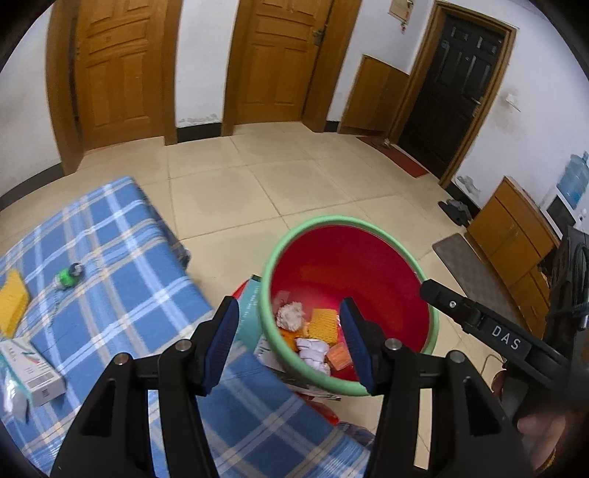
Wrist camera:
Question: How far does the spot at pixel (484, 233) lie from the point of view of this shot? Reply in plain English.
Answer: The distance from the camera to the spot at pixel (484, 233) comes out to 119.5 centimeters.

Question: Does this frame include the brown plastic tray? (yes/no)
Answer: No.

